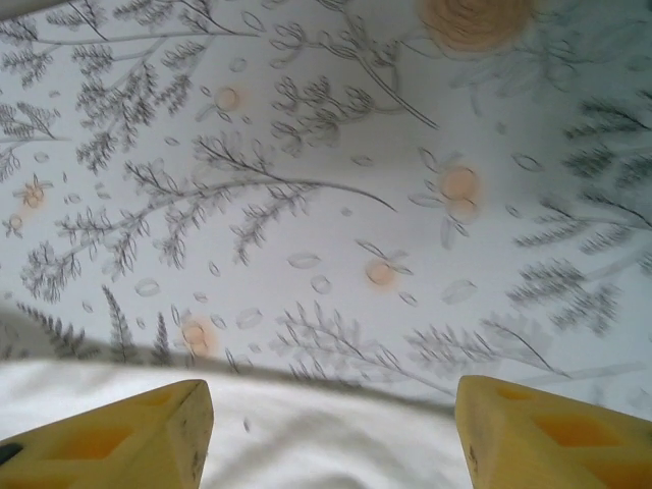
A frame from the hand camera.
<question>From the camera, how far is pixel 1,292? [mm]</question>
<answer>174mm</answer>
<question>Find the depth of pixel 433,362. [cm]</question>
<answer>14.6cm</answer>
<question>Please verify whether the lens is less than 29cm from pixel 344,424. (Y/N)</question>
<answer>Y</answer>
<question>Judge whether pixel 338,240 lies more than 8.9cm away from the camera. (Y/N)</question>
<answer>Y</answer>
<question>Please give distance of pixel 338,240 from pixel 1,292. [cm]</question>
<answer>15.2cm</answer>
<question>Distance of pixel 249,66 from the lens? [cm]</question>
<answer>15.3cm</answer>
